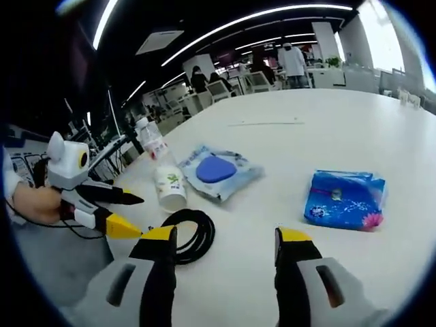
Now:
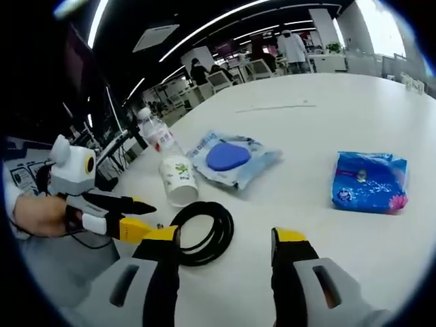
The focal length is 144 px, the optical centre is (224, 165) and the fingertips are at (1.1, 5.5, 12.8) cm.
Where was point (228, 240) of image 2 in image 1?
[208, 245]
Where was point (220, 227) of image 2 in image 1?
[202, 233]
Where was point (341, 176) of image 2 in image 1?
[315, 193]
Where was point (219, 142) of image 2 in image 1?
[209, 155]
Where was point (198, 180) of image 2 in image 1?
[187, 190]
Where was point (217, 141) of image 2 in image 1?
[208, 154]
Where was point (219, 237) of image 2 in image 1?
[200, 241]
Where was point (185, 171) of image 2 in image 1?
[176, 181]
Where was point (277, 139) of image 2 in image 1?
[263, 156]
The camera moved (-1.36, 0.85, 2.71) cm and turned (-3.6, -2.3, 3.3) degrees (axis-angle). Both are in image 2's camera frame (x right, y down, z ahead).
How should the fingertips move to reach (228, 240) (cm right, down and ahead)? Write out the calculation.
In image 1: (208, 245)
Lens distortion: too large to triangulate
Depth by eye ≈ 16.1 cm
Right of the camera ≈ 0.5 cm
Down from the camera ≈ 9.3 cm
Offset = (right, down, depth) - fingertips = (0.5, 9.3, 16.1) - (1.1, 5.5, 12.8) = (-0.6, 3.8, 3.3) cm
Between the fingers? no
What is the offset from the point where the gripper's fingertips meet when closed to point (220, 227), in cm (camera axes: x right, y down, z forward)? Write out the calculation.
In image 1: (202, 233)
Lens distortion: small
With the camera's turn undone = (202, 233) rotated by (3.6, 2.3, -3.3) degrees = (212, 223)
Shift in x = 212 - 220 = -8 px, too small to triangulate
Depth by eye ≈ 17.7 cm
Right of the camera ≈ -0.5 cm
Down from the camera ≈ 8.2 cm
Offset = (right, down, depth) - fingertips = (-0.5, 8.2, 17.7) - (1.1, 5.5, 12.8) = (-1.6, 2.7, 4.9) cm
Between the fingers? no
